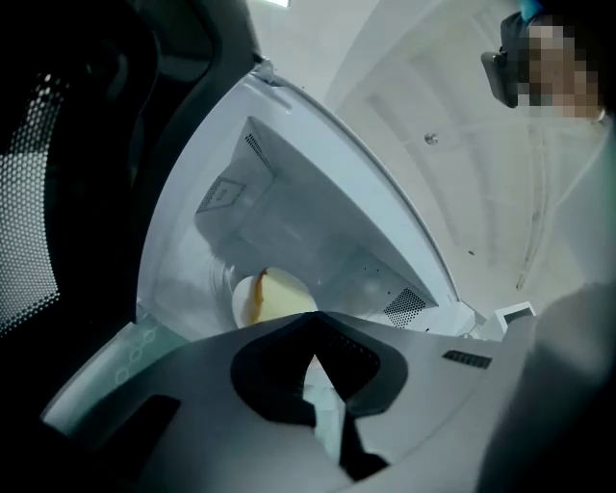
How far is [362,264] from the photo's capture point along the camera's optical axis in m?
0.350

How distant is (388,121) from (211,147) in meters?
3.628

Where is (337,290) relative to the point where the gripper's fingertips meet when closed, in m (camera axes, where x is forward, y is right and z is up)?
(0.254, 0.067, -0.062)

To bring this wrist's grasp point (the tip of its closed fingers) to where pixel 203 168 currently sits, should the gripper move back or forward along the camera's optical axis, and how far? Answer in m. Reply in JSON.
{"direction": "back", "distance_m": 0.037}

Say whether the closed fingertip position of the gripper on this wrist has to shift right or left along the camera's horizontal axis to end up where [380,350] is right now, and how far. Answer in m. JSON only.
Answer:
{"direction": "right", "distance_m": 0.026}

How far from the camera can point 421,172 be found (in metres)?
2.700

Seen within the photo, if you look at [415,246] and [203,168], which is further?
[415,246]

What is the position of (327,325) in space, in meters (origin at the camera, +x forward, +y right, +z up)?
(0.091, 0.013, -0.054)

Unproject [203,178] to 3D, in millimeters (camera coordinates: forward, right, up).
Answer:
(79, -68, 44)

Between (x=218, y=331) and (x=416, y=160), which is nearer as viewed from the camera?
(x=218, y=331)

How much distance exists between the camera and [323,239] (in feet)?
1.290

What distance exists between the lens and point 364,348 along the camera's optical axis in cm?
6.3

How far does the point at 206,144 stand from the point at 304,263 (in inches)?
14.33

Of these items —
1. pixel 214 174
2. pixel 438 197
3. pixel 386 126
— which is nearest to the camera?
pixel 214 174

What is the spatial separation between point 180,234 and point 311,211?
0.988ft

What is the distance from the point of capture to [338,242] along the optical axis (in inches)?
15.65

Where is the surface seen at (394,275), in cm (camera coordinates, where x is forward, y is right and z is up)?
(25.6, 16.6, -5.8)

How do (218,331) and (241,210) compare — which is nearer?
(218,331)

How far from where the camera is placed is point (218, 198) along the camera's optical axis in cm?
19.4

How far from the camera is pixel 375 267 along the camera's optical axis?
309 mm

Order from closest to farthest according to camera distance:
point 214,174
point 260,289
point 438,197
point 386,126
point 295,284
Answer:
1. point 214,174
2. point 260,289
3. point 295,284
4. point 386,126
5. point 438,197

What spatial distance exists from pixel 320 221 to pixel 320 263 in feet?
0.390

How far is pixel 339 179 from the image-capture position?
0.091 meters

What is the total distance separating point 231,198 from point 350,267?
1.059 ft

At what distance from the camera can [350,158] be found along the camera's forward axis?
0.283 feet

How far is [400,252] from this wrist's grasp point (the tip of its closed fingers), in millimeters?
88

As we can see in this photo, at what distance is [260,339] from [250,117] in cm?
12.9
